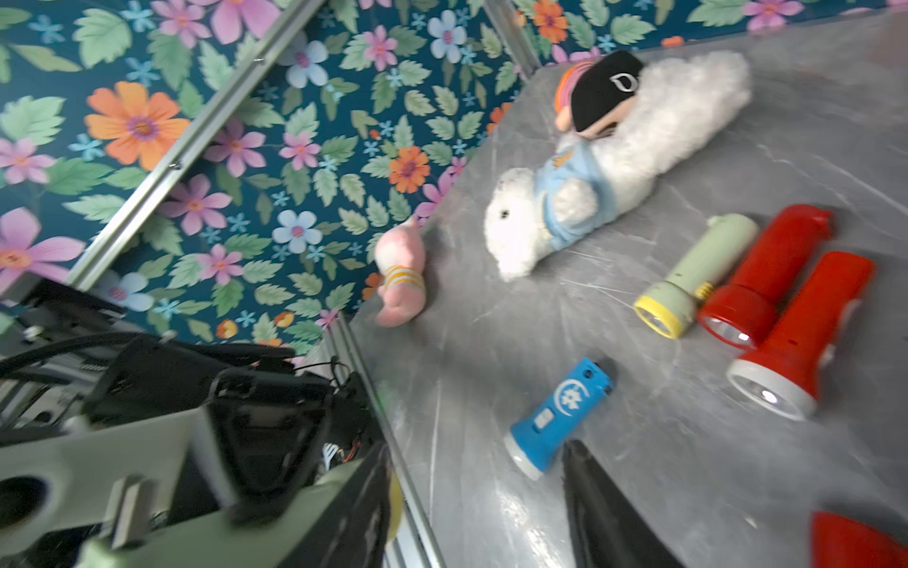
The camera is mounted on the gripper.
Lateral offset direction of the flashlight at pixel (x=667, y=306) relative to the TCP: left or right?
Right.
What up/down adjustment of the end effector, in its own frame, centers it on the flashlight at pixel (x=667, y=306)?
Down: 6.0 centimeters.
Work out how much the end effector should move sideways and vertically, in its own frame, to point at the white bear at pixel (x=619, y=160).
Right: 15.5 centimeters, up: 4.0 centimeters.
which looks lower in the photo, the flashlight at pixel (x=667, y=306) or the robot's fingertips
The robot's fingertips.
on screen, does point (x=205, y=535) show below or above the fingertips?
Below.
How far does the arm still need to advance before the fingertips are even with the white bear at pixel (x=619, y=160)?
Approximately 28.9 centimeters.
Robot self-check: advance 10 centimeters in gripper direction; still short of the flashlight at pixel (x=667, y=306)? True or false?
True.
